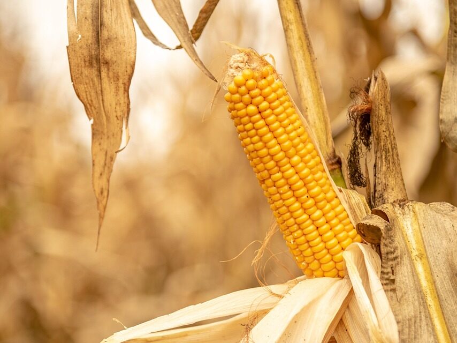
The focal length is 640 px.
### At what distance from the camera does the corn cob @ <288, 166> appear?
45.4 centimetres

### Is point <407, 286> located more distant from the camera compared to point <385, 120>? True or false?
False

### Checking: how far is the corn cob @ <288, 166> from point <407, 286>?
11.5 centimetres

### Please tell me the depth of point <299, 161> as seen from the camera.
45.8 centimetres

### Does point <424, 269> fall at a range of less than 100 centimetres from the camera? True or false?
True

